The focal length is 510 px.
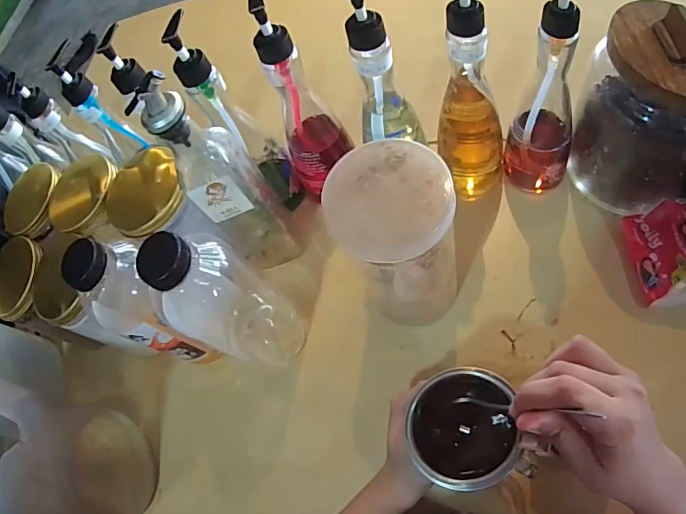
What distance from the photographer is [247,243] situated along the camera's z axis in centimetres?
61.2

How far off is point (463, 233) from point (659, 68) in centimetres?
27.5

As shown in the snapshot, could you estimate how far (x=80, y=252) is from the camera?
35.5cm

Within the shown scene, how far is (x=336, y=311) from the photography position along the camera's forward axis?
0.54 metres

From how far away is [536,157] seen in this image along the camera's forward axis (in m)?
0.49

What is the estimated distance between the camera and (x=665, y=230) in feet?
1.48

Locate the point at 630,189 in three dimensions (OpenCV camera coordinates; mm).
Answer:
(291, -77, 460)

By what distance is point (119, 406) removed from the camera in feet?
1.85

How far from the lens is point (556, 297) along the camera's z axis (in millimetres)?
491

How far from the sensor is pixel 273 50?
38.5cm

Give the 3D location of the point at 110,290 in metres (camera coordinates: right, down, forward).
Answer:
(-0.226, 0.027, 0.453)

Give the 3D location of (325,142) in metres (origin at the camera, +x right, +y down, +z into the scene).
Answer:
(-0.020, -0.116, 0.507)

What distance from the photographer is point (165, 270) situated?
1.119 feet
